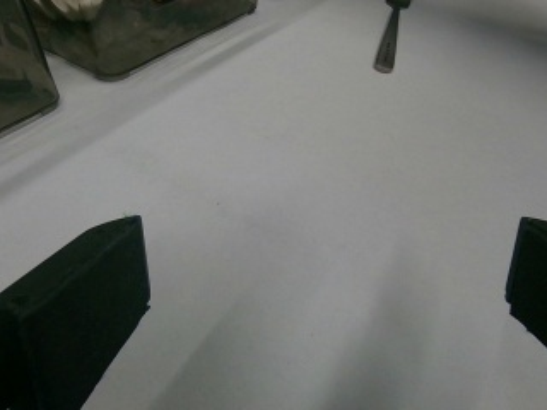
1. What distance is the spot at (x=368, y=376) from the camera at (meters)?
0.116 meters
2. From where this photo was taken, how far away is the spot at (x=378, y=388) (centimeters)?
11.4 centimeters
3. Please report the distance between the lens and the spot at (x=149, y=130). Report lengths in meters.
0.184 meters
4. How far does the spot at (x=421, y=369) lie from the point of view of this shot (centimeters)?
11.9 centimeters
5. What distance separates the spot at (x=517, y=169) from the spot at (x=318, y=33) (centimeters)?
17.0 centimeters
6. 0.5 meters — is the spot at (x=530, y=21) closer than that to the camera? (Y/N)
Y
